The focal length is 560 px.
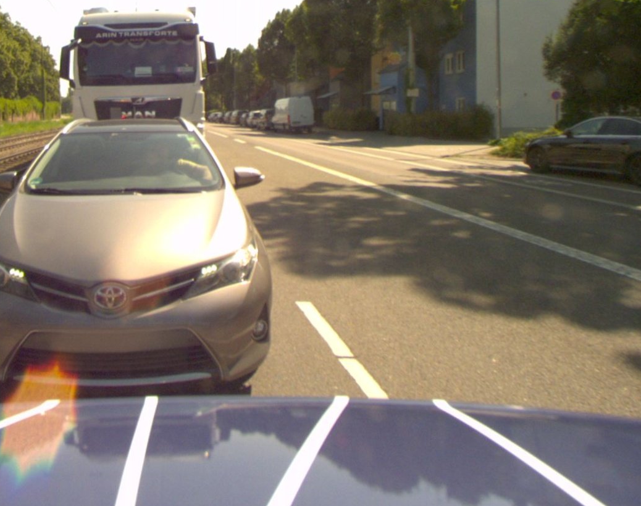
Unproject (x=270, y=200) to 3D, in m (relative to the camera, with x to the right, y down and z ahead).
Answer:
(-0.90, -0.89, 10.14)

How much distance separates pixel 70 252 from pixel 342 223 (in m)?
5.77

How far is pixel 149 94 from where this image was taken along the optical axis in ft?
30.4

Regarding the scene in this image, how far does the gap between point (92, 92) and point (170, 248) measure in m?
7.16

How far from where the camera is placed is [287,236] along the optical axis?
7.48m

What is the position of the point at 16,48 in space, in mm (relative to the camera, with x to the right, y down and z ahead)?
(-38180, -25029, 61868)

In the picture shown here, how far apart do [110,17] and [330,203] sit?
17.2ft

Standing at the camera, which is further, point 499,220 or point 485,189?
point 485,189

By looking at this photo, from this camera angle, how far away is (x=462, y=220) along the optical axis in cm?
898

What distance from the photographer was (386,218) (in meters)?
8.85

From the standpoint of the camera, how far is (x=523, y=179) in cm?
1532

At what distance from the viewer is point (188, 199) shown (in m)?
4.59

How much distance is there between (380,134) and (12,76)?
49040 mm

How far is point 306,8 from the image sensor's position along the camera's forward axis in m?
42.3

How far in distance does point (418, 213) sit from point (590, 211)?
288 centimetres

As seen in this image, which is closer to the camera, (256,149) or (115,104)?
(115,104)

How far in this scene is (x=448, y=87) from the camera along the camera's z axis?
36.6 metres

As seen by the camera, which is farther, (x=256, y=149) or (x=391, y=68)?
(x=391, y=68)

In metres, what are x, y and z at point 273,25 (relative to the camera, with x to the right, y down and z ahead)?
(-4.72, -24.41, 59.53)

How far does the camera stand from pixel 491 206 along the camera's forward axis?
10436mm

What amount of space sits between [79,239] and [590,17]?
79.2 feet

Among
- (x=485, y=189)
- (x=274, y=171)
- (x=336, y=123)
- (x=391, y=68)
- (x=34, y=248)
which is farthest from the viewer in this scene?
(x=336, y=123)

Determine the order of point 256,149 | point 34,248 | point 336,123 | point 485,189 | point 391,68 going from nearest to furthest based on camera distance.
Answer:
point 34,248 → point 485,189 → point 256,149 → point 391,68 → point 336,123
